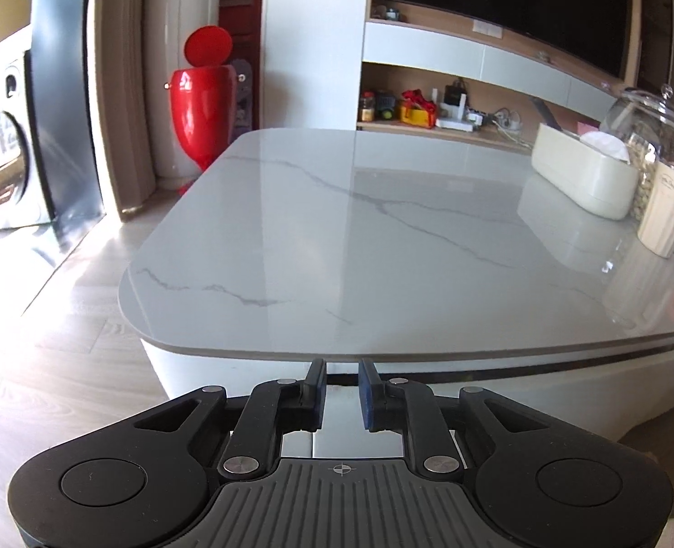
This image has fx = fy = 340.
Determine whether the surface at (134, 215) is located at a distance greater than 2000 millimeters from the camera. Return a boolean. False
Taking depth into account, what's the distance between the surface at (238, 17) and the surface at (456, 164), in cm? Approx. 140.4 centimeters.
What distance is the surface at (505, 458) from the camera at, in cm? Approx. 5.6 centimeters.
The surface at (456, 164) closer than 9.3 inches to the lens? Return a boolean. False
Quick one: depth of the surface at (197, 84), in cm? Approx. 92.8 centimeters.
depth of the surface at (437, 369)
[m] Approx. 0.162 meters.
